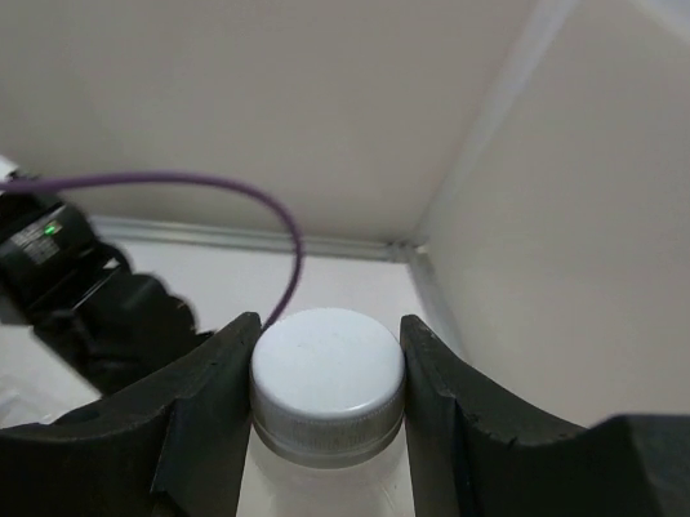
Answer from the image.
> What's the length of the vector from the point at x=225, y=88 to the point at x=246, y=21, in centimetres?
10.4
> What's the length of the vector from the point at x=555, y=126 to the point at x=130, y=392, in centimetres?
75.7
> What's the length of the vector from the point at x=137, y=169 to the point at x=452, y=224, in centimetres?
56.7
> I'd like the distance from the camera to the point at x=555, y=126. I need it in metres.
0.728
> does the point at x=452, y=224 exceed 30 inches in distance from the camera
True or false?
true
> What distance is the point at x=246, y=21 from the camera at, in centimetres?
67.5
